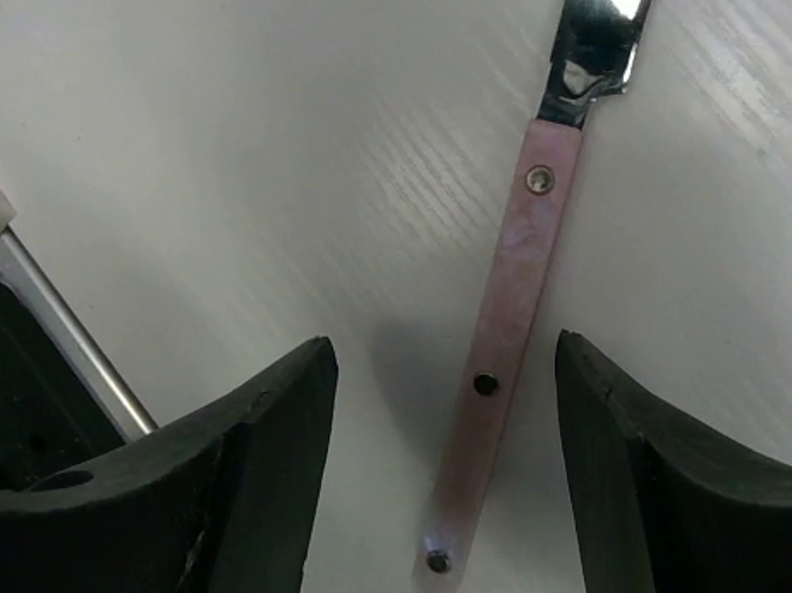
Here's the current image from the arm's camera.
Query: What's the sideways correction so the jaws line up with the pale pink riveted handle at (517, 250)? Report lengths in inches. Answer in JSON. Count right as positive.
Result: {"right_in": 0.6}
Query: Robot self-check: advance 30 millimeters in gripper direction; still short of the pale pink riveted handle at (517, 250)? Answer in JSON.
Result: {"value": false}
